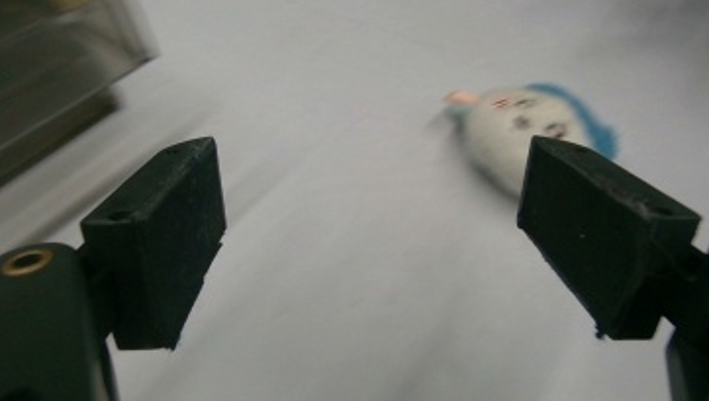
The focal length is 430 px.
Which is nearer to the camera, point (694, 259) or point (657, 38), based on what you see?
point (694, 259)

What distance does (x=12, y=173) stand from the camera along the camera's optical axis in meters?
0.221

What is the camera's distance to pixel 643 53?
259 mm

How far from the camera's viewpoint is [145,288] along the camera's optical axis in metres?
0.068

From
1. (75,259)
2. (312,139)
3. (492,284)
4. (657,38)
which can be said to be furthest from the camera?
(657,38)

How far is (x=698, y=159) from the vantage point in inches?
8.07

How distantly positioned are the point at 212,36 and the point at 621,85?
267 millimetres

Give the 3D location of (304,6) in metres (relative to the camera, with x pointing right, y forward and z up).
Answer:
(-0.038, 0.317, 0.147)

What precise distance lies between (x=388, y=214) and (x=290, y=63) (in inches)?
5.33

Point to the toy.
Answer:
[523,133]

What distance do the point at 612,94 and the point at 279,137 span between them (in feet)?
0.614

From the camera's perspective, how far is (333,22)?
301 millimetres

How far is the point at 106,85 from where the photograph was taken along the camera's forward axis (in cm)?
24.2

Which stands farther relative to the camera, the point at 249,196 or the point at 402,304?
the point at 249,196

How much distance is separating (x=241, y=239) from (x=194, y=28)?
198 millimetres

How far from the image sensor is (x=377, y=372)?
0.501ft

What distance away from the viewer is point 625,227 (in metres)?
0.072

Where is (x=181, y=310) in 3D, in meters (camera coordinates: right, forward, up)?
(-0.031, 0.077, -0.020)
